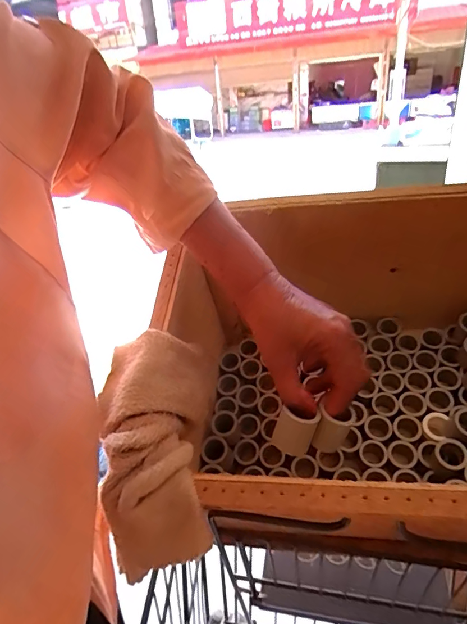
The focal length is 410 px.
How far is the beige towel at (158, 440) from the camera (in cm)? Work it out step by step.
Edge pixels: (149, 329), (145, 576)
Actual size ≈ 19.5 cm
Size in pixels = √((149 - 145)² + (576 - 329)²) = 247 px
Depth = focal length × actual size / size in pixels = 410 × 19.5 / 247 = 32.4 cm
